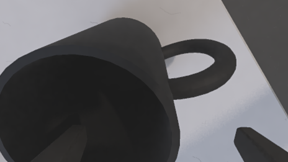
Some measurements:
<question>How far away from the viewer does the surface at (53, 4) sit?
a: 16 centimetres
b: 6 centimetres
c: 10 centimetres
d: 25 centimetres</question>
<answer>a: 16 centimetres</answer>
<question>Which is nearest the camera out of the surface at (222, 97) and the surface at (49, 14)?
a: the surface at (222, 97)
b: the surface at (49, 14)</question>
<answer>b: the surface at (49, 14)</answer>
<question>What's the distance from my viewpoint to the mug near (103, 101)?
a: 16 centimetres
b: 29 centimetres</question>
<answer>a: 16 centimetres</answer>
